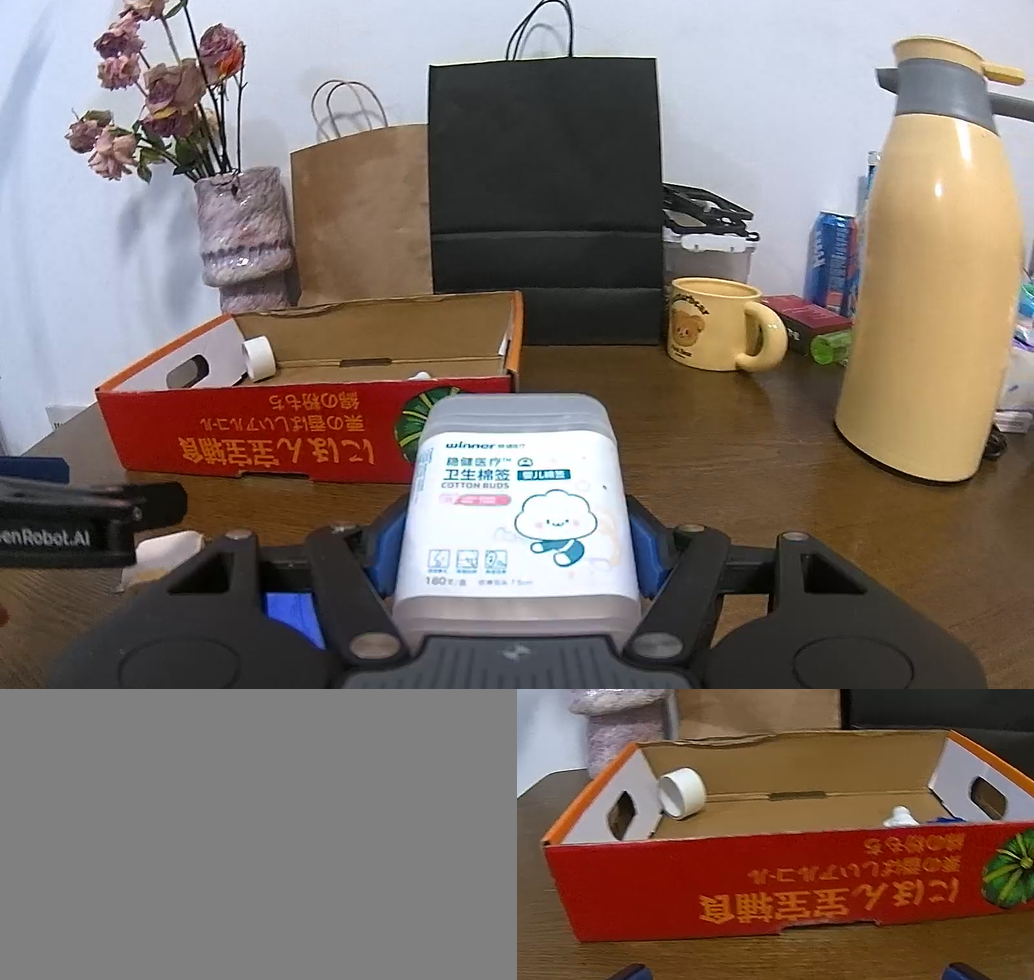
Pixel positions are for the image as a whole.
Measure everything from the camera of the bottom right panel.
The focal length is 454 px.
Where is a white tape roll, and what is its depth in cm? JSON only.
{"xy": [680, 793], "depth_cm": 39.8}
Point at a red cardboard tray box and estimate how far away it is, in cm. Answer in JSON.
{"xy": [813, 884], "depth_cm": 25.2}
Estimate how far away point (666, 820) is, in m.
0.418
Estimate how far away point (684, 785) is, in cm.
40.1
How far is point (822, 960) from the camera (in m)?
0.251
